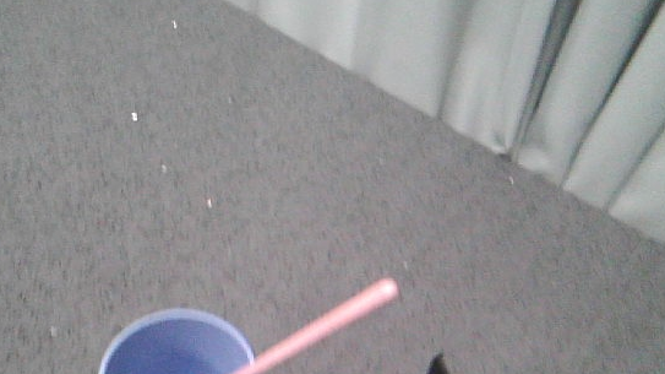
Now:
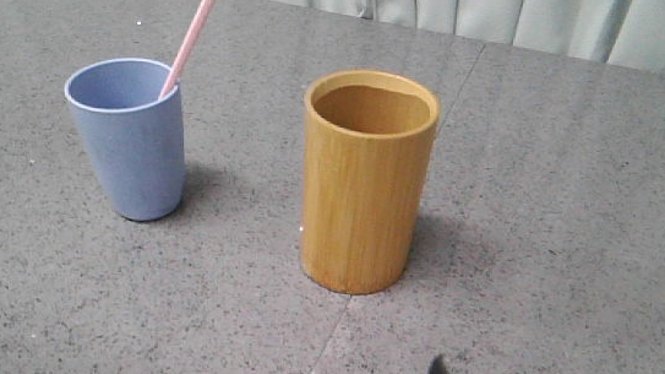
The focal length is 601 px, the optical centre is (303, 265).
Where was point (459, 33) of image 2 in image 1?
[613, 214]
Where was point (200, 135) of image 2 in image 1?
[268, 333]
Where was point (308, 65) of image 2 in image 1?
[419, 227]
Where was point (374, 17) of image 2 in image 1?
[513, 157]
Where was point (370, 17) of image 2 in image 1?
[508, 156]
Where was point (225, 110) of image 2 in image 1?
[307, 292]
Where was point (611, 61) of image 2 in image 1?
out of view
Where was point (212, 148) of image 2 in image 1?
hidden
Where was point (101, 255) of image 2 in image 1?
out of view
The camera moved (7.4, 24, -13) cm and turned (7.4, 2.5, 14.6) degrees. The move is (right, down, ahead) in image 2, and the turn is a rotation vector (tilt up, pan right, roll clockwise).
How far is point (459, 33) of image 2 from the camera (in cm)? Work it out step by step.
Same point in image 1: (613, 214)
Lens distortion: small
Corrected for the turn = (613, 214) rotated by (-7.4, -2.5, -14.6) degrees = (565, 220)
Parallax in y = 220 - 33 = 187 px
Pixels from centre = 220 - 265 = -45 px
Depth = (focal length × move down - pixels from centre × move ahead) / parallax = (601 × 24 - (-45) × (-13)) / 187 = (14424 - 585) / 187 = 13839 / 187 = 74.0 cm
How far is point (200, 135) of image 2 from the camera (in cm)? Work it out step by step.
Same point in image 1: (268, 333)
Lens distortion: small
Corrected for the turn = (268, 333) rotated by (-7.4, -2.5, -14.6) degrees = (270, 423)
Parallax in y = 423 - 135 = 288 px
Pixels from centre = 423 - 265 = 158 px
Depth = (focal length × move down - pixels from centre × move ahead) / parallax = (601 × 24 - 158 × (-13)) / 288 = (14424 - (-2054)) / 288 = 16478 / 288 = 57.2 cm
